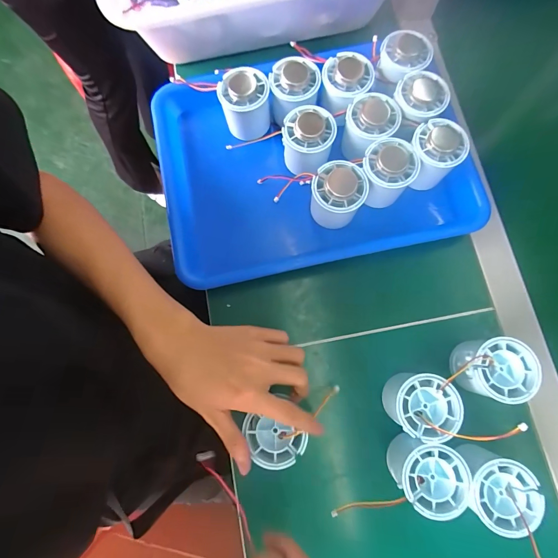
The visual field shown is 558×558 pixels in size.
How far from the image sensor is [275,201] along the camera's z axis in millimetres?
360

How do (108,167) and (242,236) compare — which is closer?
(242,236)

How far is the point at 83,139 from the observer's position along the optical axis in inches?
47.89

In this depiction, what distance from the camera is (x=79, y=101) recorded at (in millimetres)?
1259

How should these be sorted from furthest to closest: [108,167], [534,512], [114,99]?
[108,167] → [114,99] → [534,512]

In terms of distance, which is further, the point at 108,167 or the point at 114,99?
the point at 108,167

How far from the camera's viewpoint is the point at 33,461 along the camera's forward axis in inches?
9.20

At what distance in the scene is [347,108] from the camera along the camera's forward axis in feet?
1.123

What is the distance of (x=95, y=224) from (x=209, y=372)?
18.5 centimetres

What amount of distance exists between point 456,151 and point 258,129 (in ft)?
0.699

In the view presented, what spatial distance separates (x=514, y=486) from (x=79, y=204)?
0.469 m

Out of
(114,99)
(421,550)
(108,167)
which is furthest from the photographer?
(108,167)

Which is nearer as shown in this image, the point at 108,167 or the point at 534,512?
the point at 534,512

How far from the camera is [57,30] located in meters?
0.544

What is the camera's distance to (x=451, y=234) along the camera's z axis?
13.07 inches

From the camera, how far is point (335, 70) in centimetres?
34.3

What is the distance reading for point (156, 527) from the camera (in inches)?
28.14

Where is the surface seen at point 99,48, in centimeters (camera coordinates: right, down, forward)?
(-33.2, -42.7, 59.0)

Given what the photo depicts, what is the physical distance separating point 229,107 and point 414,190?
0.729 feet

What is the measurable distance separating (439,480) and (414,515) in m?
0.127

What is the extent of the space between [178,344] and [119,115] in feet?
2.471

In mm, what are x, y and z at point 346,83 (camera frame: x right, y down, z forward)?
(71, -206, 336)

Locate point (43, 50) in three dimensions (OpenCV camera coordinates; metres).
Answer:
(-0.969, -0.937, 1.309)
